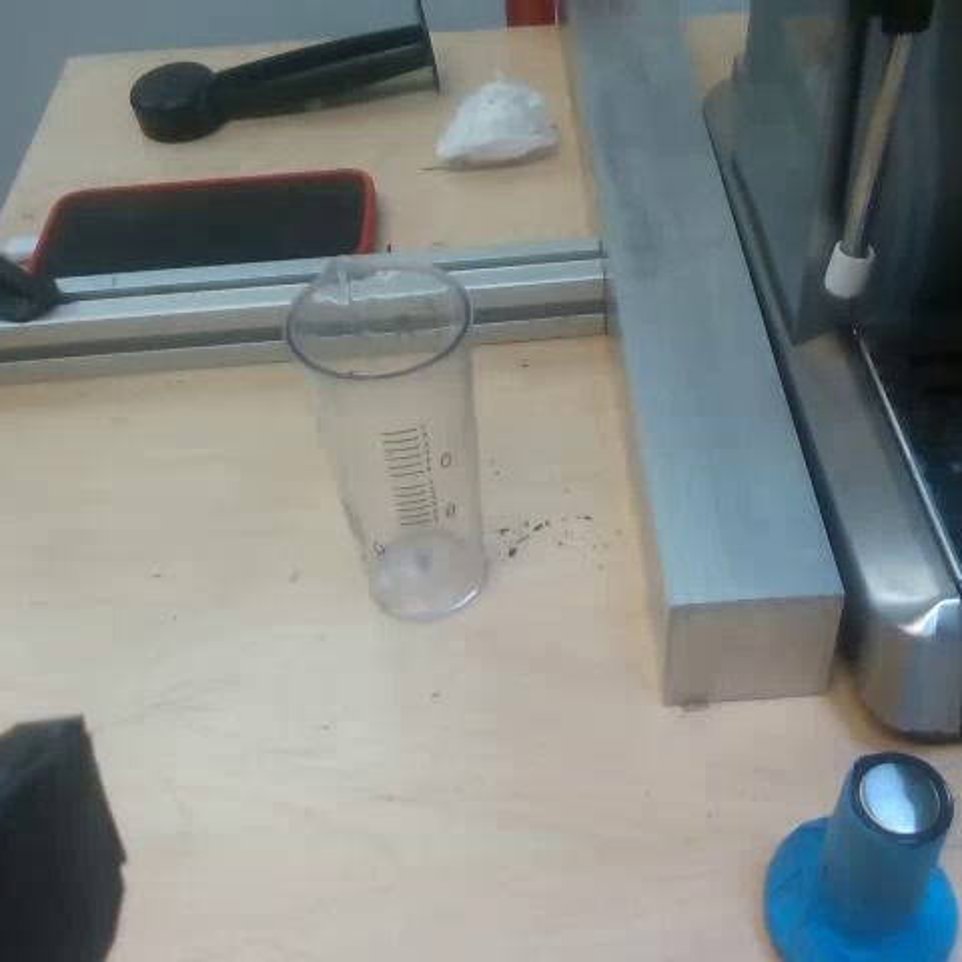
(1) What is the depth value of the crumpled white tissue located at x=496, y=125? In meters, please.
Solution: 0.587 meters.
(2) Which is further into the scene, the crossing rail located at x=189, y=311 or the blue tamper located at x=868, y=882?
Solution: The crossing rail.
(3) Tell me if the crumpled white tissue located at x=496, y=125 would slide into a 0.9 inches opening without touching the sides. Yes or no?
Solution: No.
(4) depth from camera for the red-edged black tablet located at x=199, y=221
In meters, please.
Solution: 0.553 meters.
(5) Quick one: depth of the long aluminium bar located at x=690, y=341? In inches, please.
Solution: 16.6 inches.
